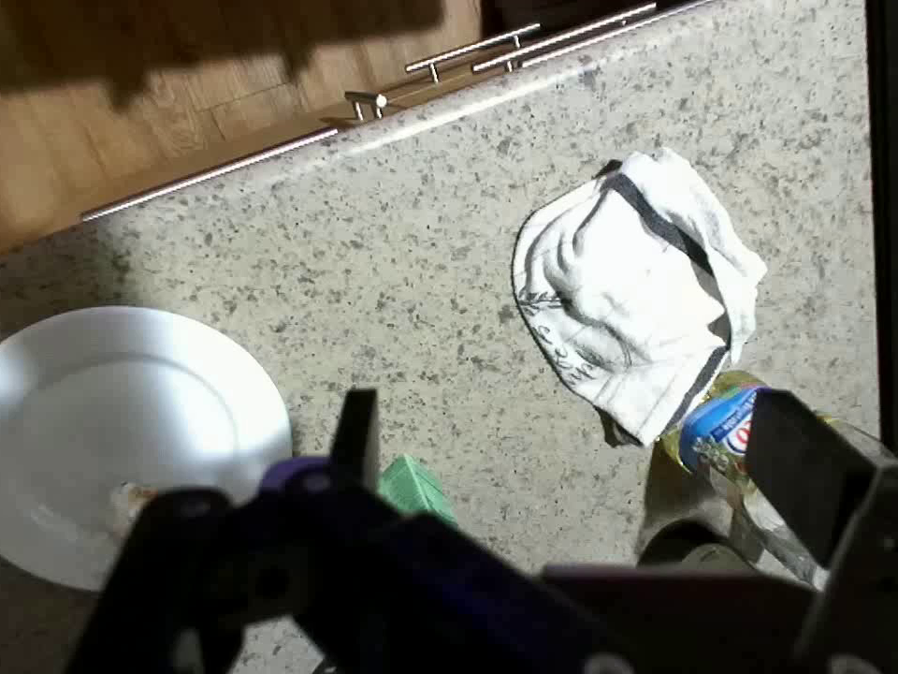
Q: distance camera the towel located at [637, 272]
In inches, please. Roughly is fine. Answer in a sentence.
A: From the lens, the towel located at [637, 272] is about 20 in away.
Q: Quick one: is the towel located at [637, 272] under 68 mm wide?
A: no
